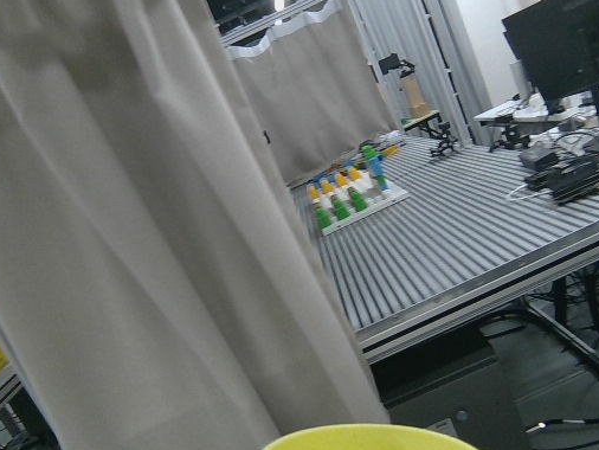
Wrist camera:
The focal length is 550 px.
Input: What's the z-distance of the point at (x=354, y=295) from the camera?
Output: 1.115 metres
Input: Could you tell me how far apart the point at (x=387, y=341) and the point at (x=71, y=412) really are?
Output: 0.547 metres
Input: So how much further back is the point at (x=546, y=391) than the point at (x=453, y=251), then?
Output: 0.561 metres
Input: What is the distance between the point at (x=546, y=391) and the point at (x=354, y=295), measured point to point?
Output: 0.914 metres
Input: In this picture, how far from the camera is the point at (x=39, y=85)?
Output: 0.834 metres
